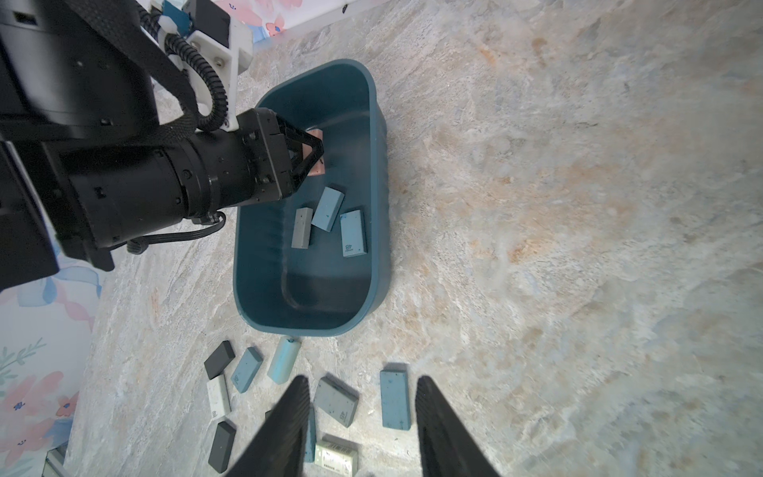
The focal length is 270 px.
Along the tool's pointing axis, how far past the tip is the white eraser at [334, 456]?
About 8.0 centimeters.
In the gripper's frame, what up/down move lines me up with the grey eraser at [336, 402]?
16.7 centimeters down.
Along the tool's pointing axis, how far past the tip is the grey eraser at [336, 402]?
About 10.8 centimeters.
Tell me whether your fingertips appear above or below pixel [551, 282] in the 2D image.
Below.
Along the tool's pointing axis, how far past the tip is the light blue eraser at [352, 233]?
About 19.5 centimeters.
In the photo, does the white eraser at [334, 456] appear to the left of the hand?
Yes.
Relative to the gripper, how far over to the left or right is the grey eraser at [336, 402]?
2.9 centimeters to the left.
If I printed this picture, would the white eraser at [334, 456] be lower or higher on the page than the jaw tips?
Lower.
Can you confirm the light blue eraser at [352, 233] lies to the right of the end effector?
No.
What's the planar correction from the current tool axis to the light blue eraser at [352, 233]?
1.5 centimeters to the left, then 3.5 centimeters down.
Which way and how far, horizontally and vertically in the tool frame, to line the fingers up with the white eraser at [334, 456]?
2.9 centimeters to the left, then 20.0 centimeters down.
